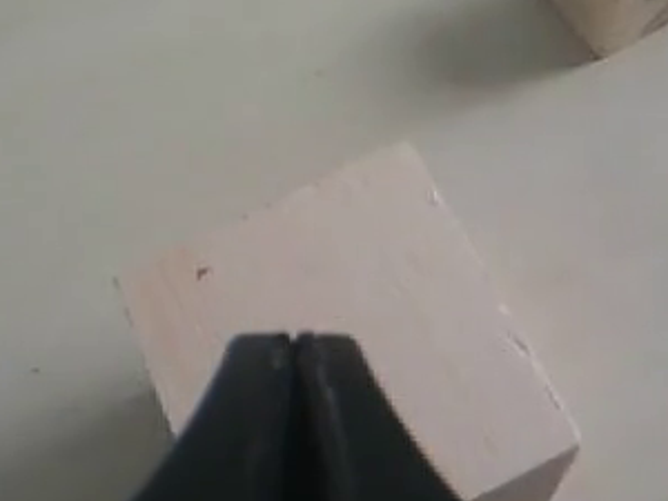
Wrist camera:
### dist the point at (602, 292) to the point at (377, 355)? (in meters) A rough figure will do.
Approximately 0.11 meters.

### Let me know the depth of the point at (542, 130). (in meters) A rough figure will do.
Approximately 0.36 meters.

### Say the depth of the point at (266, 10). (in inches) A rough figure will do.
Approximately 15 inches.

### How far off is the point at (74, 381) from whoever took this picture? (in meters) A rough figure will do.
Approximately 0.33 meters.

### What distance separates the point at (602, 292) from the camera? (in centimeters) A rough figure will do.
Approximately 33 centimeters.

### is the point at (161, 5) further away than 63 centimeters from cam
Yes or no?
No.

